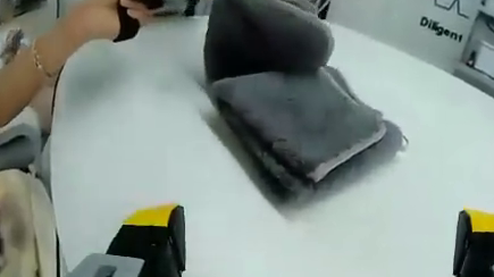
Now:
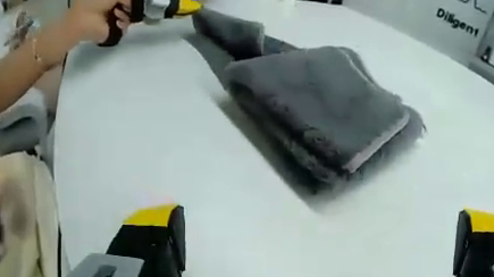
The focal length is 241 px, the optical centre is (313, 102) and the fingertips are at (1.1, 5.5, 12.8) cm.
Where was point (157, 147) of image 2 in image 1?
[150, 158]
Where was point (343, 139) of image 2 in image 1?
[311, 150]
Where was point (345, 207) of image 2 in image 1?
[316, 215]
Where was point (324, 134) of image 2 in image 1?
[290, 145]
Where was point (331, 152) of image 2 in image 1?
[295, 162]
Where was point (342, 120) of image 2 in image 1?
[316, 134]
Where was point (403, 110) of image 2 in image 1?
[380, 124]
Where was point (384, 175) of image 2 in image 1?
[357, 186]
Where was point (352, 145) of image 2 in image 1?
[317, 156]
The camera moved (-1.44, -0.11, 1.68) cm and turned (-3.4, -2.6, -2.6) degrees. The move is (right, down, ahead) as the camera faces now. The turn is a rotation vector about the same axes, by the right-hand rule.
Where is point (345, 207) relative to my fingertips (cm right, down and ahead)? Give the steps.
Same point in image 1: (316, 215)
Lens distortion: too large to triangulate
Depth by eye: about 18.0 cm
Right of the camera: about 2.6 cm
Down from the camera: about 8.4 cm
Offset = (right, down, depth) - fingertips = (2.6, 8.4, 18.0) - (1.1, 5.5, 12.8) = (1.5, 2.9, 5.2) cm
Is that point where the fingertips would close? no
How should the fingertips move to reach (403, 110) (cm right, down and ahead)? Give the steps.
Same point in image 1: (380, 124)
Lens distortion: too large to triangulate
Depth by eye: about 23.5 cm
Right of the camera: about 9.3 cm
Down from the camera: about 0.8 cm
Offset = (right, down, depth) - fingertips = (9.3, 0.8, 23.5) - (1.1, 5.5, 12.8) = (8.2, -4.7, 10.7) cm
Is that point where the fingertips would close? no
